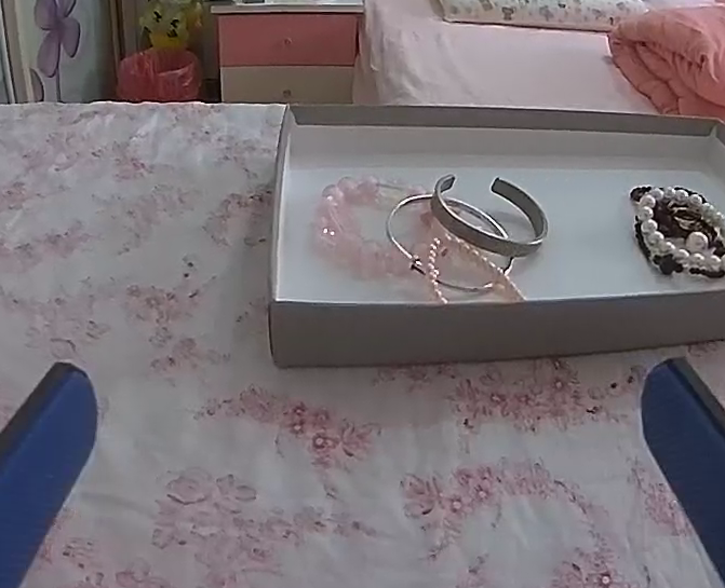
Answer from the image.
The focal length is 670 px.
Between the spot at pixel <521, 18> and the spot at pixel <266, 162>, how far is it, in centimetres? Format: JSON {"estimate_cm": 158.1}
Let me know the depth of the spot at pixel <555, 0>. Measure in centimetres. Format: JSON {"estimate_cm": 173.7}
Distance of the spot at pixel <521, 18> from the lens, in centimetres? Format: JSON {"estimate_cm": 174.8}
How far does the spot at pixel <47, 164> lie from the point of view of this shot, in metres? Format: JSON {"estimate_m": 0.412}
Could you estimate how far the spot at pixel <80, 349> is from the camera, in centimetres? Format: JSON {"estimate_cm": 27.7}
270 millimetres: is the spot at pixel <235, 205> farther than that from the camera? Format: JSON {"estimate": true}
